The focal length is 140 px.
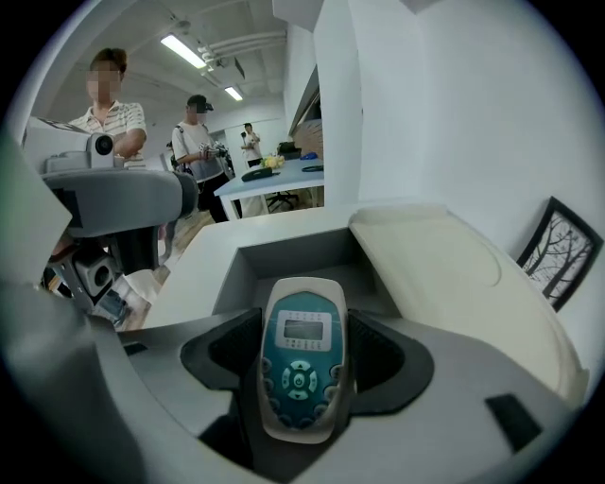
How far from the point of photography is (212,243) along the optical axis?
256 millimetres

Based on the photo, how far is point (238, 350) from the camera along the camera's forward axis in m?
0.062

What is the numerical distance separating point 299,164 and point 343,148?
93.8cm

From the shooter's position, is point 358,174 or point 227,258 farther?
point 358,174

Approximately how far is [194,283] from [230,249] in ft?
0.274

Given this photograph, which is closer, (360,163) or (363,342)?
(363,342)

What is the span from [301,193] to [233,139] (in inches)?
155.88

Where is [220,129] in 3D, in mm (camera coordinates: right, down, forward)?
(-2977, -3961, 3907)

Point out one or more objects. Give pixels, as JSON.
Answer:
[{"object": "container", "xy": [285, 256]}]

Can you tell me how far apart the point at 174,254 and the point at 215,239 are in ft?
8.067

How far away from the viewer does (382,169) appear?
0.306 meters

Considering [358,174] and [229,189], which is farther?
[229,189]

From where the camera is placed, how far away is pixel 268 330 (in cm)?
7.8

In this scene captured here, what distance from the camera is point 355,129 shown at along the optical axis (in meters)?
0.272

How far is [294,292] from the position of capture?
0.090 metres

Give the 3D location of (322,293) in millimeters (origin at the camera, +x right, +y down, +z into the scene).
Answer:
(12, 34, 89)

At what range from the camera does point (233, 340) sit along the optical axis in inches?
2.34

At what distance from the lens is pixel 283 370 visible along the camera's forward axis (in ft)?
0.215
